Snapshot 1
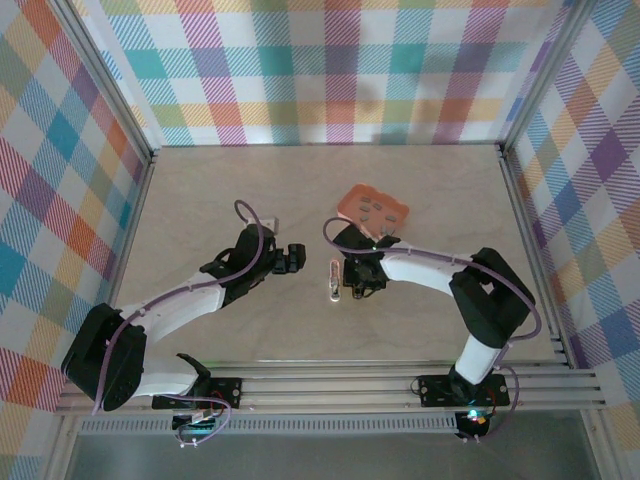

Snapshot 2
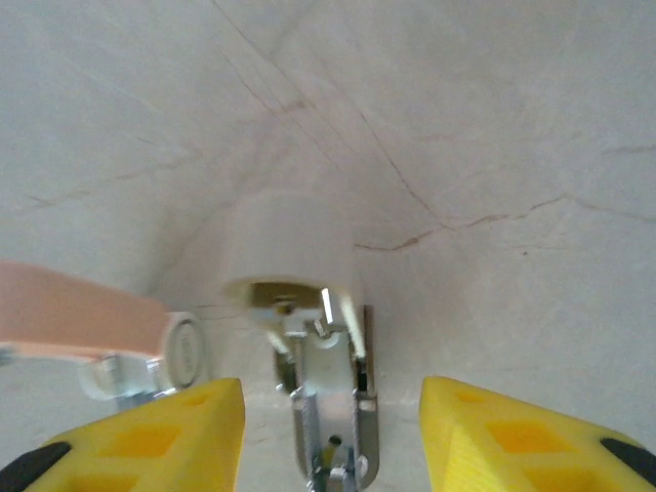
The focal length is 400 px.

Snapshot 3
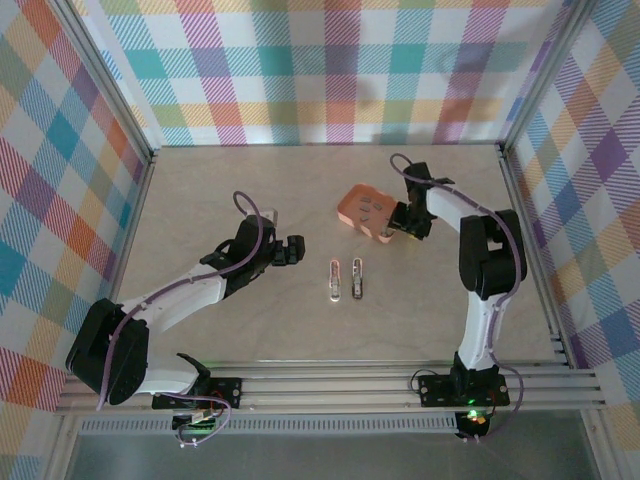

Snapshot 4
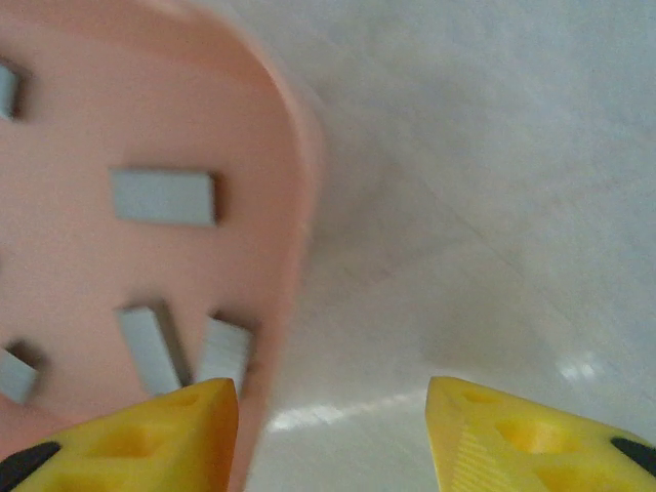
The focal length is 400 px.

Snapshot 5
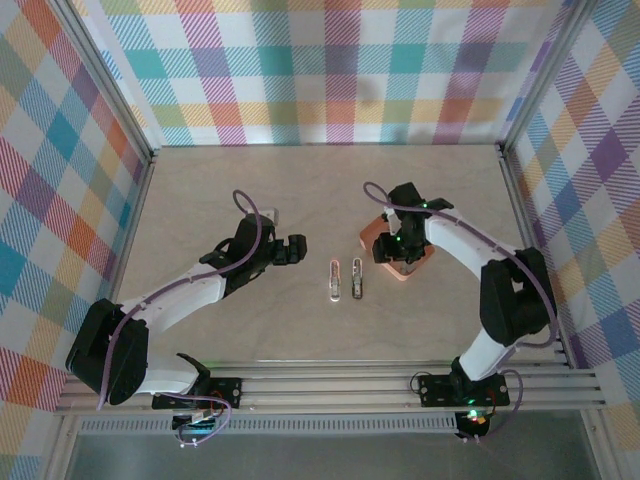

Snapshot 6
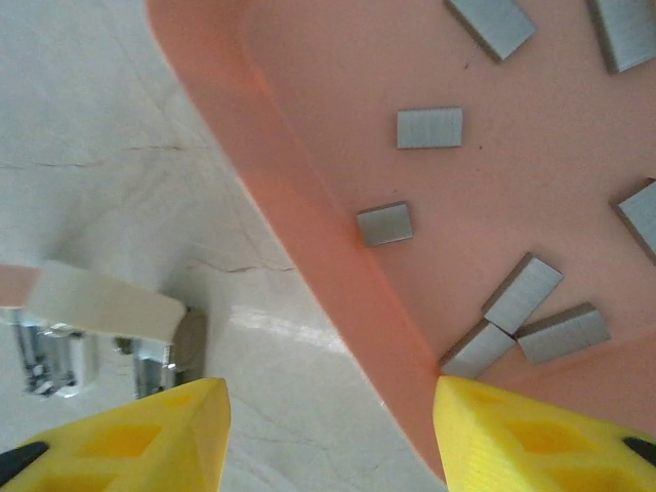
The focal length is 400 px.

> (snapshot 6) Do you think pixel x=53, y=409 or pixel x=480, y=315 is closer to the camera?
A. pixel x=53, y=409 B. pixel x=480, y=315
B.
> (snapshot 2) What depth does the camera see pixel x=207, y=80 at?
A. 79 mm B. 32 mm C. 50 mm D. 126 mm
D.
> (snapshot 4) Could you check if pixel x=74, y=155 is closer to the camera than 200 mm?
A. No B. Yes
B.
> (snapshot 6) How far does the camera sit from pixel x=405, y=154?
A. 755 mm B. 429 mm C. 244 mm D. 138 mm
D.
